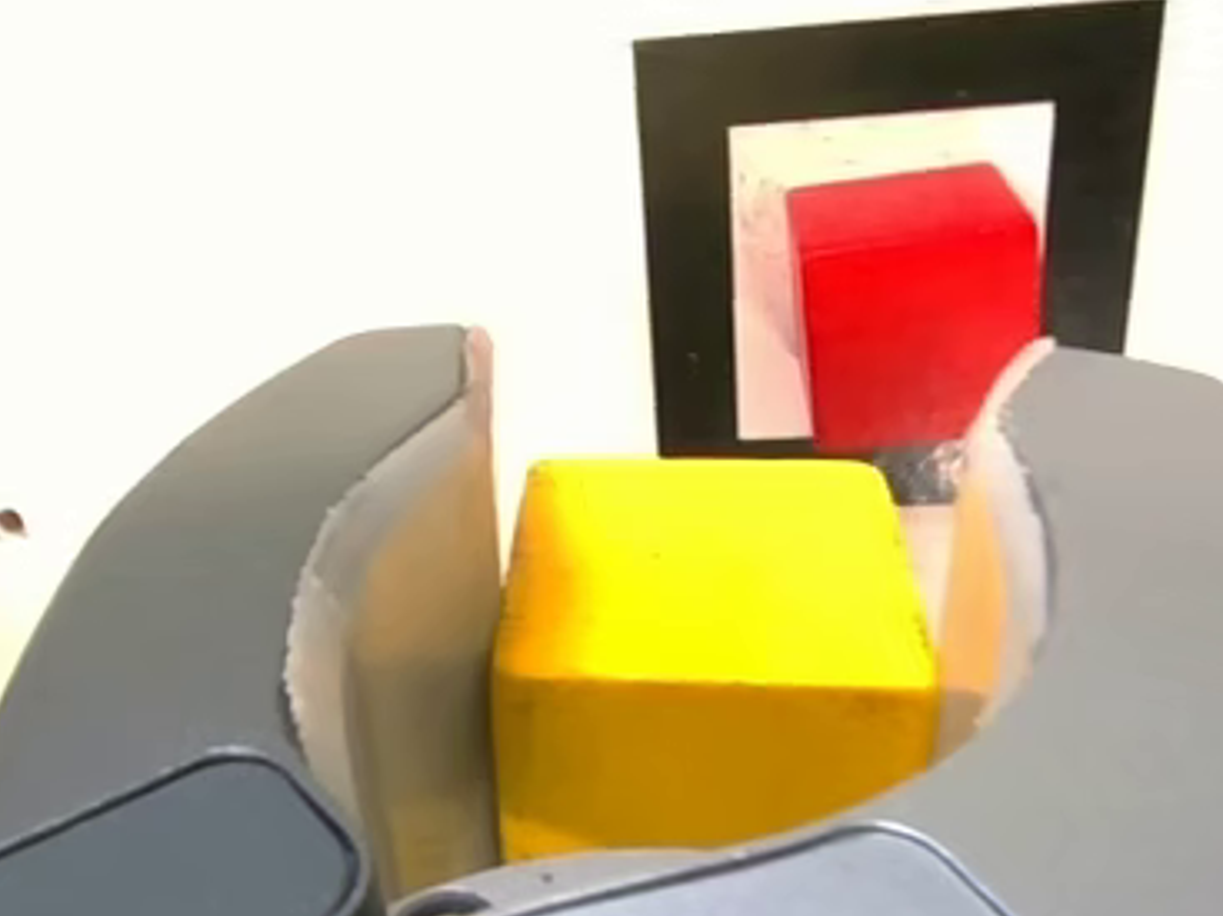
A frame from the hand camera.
Edge to edge, the solid red cube spans 1.6 in.
Measured from the camera, the solid red cube is 8.9 in away.
